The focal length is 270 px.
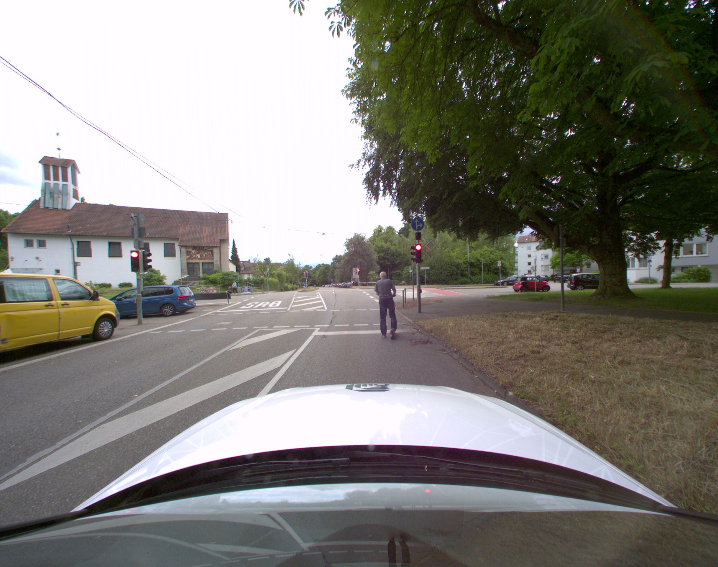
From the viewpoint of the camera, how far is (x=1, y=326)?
218 inches

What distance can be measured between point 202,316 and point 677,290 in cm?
2579

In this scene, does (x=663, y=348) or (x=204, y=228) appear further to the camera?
(x=204, y=228)

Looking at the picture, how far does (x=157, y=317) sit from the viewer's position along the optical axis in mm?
13884

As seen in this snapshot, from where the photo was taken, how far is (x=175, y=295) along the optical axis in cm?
1401

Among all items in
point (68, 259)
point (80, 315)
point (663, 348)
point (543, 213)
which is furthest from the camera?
point (68, 259)

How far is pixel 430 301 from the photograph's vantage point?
17.8 m

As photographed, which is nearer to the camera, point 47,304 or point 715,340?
point 715,340

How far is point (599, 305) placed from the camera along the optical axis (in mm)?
10532

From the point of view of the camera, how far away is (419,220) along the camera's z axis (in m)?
12.1

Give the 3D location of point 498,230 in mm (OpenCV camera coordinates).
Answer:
(8735, -3305, 17474)

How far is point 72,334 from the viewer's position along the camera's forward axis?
23.1 feet

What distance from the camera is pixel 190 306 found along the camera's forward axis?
1450 cm

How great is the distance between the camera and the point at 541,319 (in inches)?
282

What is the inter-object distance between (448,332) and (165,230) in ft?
163

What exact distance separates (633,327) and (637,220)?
11.9 metres

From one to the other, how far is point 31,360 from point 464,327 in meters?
10.0

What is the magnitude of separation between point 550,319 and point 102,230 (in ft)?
175

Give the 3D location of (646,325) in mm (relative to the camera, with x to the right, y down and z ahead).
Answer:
(5685, 869, 5408)

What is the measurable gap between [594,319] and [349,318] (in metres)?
7.68

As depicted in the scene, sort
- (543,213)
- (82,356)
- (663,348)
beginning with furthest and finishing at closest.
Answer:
(543,213) > (82,356) > (663,348)

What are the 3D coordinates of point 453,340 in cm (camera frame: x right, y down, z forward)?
(196, 126, 587)

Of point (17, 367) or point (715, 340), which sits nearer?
point (715, 340)
